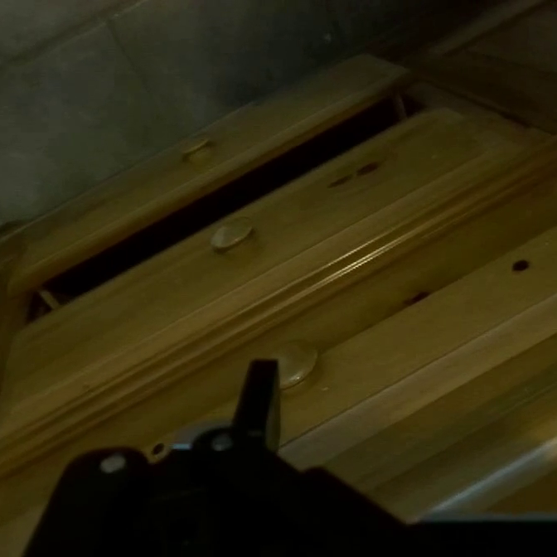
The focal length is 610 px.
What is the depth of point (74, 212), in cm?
81.9
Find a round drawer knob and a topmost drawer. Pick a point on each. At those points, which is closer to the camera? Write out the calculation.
Round drawer knob: pixel (298, 355), depth ≈ 42.2 cm
Topmost drawer: pixel (277, 123), depth ≈ 75.1 cm
Compare the depths: 42.2 < 75.1
Answer: round drawer knob
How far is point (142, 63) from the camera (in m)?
0.913
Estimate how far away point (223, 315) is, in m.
0.509
